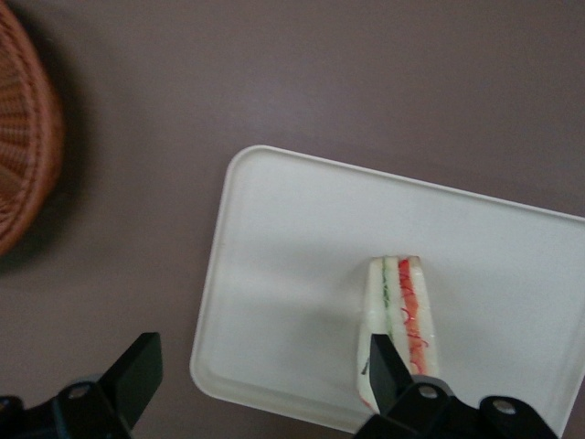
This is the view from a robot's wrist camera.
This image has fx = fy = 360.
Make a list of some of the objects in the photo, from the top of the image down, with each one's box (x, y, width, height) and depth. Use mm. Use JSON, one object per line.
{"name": "brown wicker basket", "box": [0, 0, 63, 254], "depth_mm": 296}
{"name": "white tray", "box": [190, 146, 395, 288], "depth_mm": 350}
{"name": "sandwich", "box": [357, 256, 82, 156], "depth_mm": 311}

